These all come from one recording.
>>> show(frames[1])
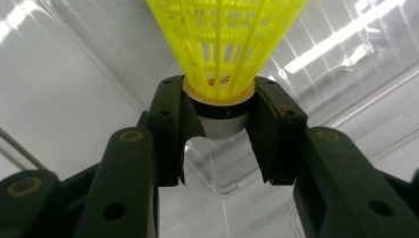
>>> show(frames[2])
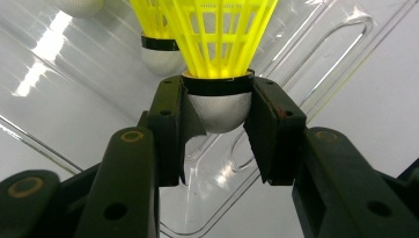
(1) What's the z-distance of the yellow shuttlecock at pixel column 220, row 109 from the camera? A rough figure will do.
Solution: 8 centimeters from the camera.
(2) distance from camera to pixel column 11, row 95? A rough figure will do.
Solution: Maybe 16 centimeters.
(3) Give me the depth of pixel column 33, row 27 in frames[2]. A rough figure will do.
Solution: Maybe 15 centimeters.
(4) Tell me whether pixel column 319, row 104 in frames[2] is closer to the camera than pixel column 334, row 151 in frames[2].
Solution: no
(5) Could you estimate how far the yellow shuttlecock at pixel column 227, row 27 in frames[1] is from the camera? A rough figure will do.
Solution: Approximately 7 centimeters.
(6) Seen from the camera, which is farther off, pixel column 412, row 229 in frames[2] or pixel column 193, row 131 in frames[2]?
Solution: Probably pixel column 193, row 131 in frames[2].
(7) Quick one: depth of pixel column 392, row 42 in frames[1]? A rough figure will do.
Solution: Close to 13 centimeters.
